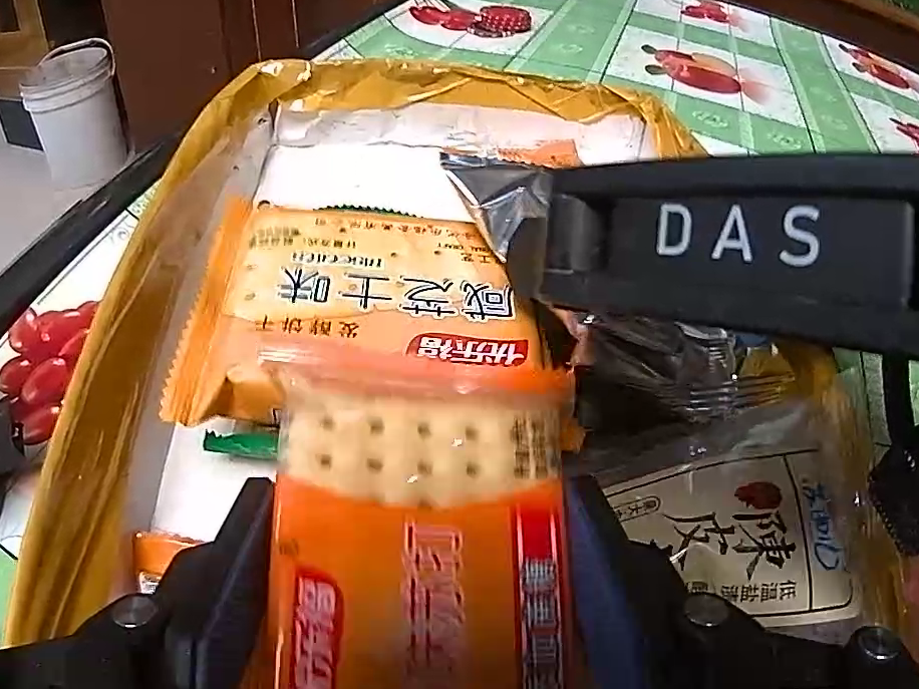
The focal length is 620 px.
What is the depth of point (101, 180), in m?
1.68
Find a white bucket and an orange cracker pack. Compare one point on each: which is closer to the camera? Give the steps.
White bucket: pixel (67, 95), depth ~ 146.5 cm
Orange cracker pack: pixel (379, 285), depth ~ 15.6 cm
Compare the depths: 15.6 < 146.5
Answer: orange cracker pack
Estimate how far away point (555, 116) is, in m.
0.27
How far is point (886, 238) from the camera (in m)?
0.04
